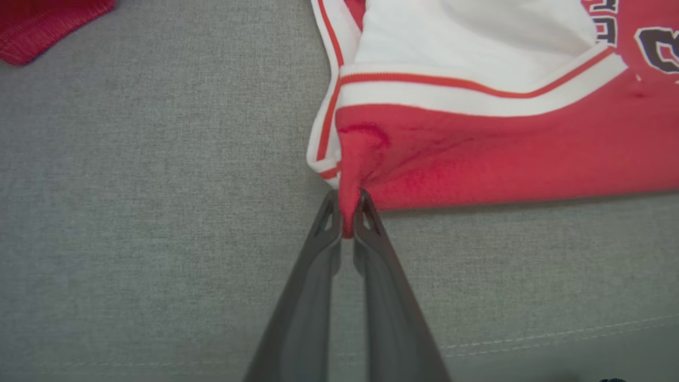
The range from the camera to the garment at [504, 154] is 0.13 metres.
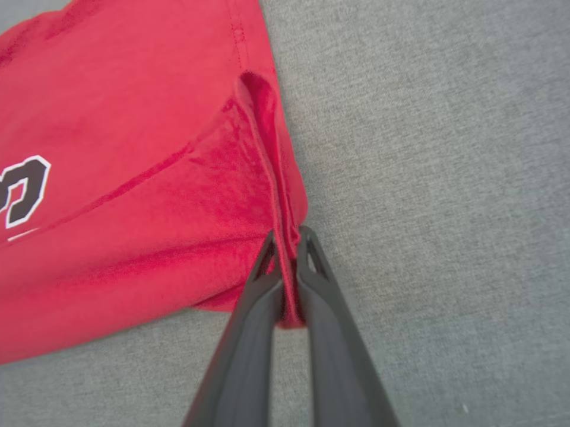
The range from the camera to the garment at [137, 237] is 0.14 metres.
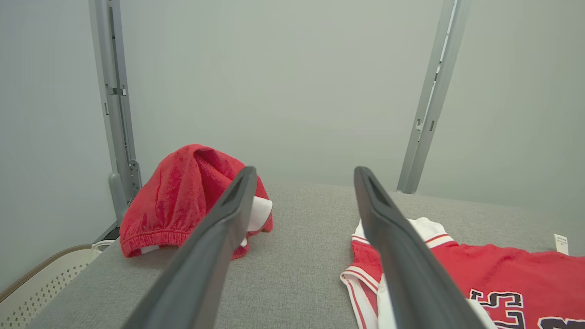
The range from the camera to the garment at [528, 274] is 0.32 metres.
